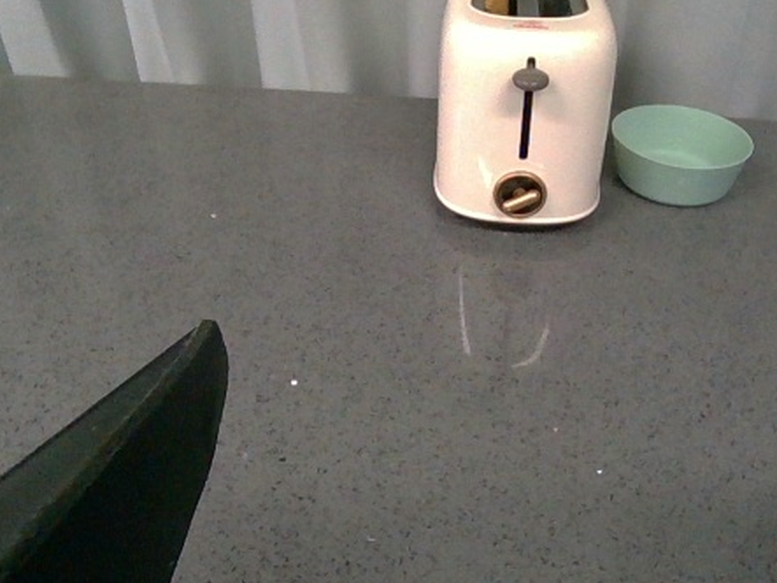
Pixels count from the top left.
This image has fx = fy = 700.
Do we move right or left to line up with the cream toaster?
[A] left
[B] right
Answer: [B]
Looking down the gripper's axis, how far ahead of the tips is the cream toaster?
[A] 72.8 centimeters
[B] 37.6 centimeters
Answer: [B]
